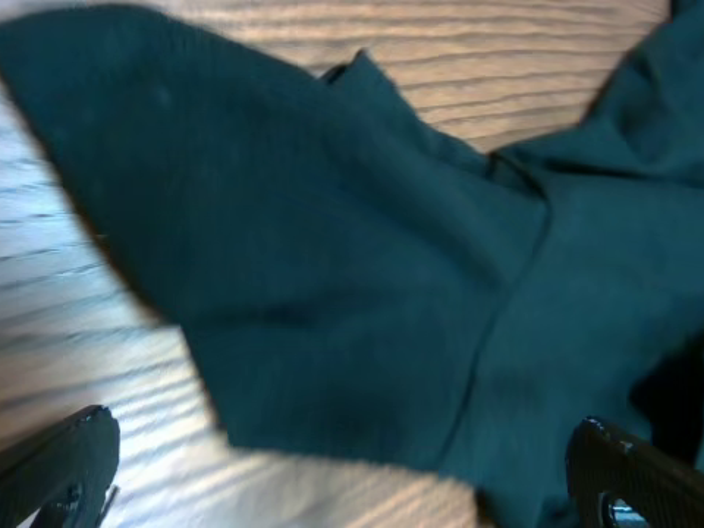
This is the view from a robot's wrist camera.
Question: If I'm looking through this camera, how far away is pixel x=364, y=187?
Answer: 15.4 centimeters

Question: How far away from the viewer does pixel x=79, y=401 sit?
Answer: 11.2 centimeters

Question: What's the length of the vector from pixel x=502, y=336 to pixel x=79, y=401?
Answer: 14.9 centimeters

Question: Give the depth of pixel x=427, y=242 relative to the camera.
Answer: 16.9 centimeters

Question: How far do you reckon pixel x=427, y=242 is from pixel x=321, y=154?
Answer: 5.0 centimeters

Question: For this image, determine the depth of pixel x=321, y=154.
Answer: 14.6 centimeters

Question: which of pixel x=321, y=121 and pixel x=502, y=336 does the camera see from farther away
Answer: pixel x=502, y=336

